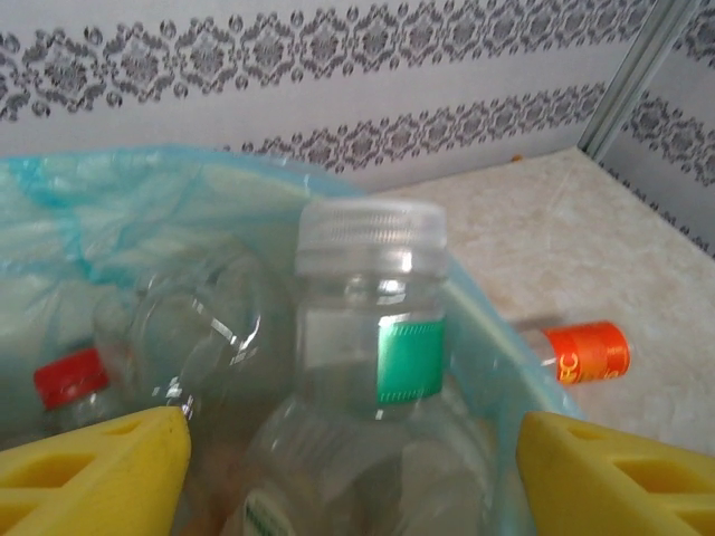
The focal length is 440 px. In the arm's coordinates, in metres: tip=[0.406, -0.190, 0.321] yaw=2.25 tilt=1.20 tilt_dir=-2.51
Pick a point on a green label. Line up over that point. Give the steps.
Green label: at (411, 363)
Spot straight below the gripper: (347, 453)
Offset right in the picture ≈ 0.014 m
Offset up in the picture ≈ 0.018 m
Picture right, in the arm's axes = (cos(yaw), sin(yaw)) = (cos(2.25), sin(2.25)) = (-0.628, 0.778)
Picture up, in the arm's axes = (-sin(yaw), cos(yaw)) = (-0.778, -0.628)
Move = offset right × picture right + offset up × picture up = 0.014 × (-0.628, 0.778) + 0.018 × (-0.778, -0.628) = (-0.023, 0.000) m
Target = tip + move = (0.406, -0.190) + (-0.023, 0.000) = (0.383, -0.190) m
Distance to move = √((-0.023)² + 0.000²) = 0.023 m
Lined up before the move (within 0.02 m)? 0.023 ≥ 0.02, so no
